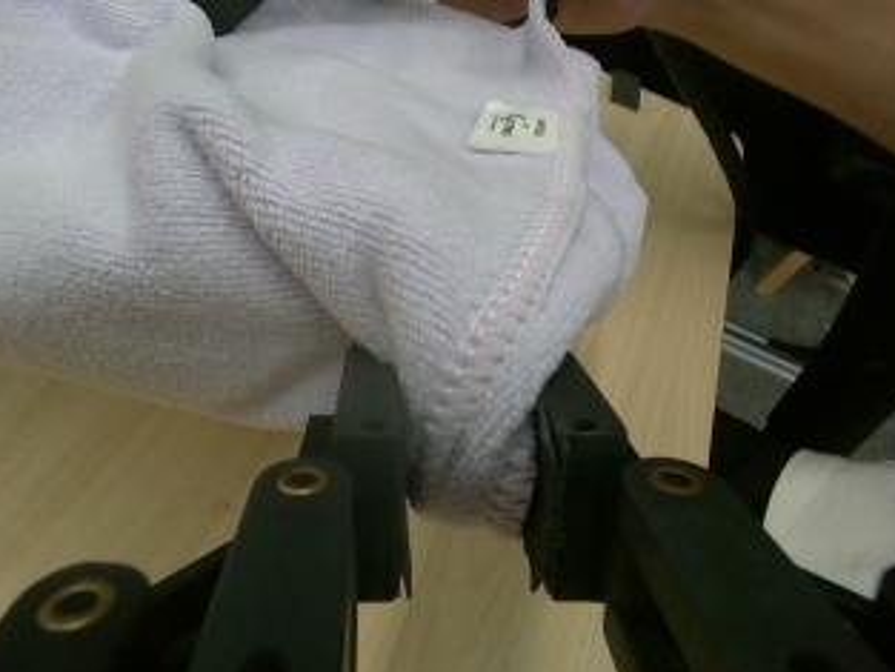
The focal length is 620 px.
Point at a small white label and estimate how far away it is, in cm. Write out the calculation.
Position in the image: (518, 130)
Opposite edges: (476, 124), (557, 137)
Size in the image = √((557 - 476)² + (137 - 124)²) = 82 px
Physical size ≈ 1.7 cm
Distance from the camera = focal length · physical size / size in the image = 620 · 1.7 / 82 = 12.9 cm
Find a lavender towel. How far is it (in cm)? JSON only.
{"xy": [221, 215], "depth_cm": 9.4}
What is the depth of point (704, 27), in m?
0.26
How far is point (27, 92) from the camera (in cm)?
10.8
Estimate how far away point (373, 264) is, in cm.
9.1
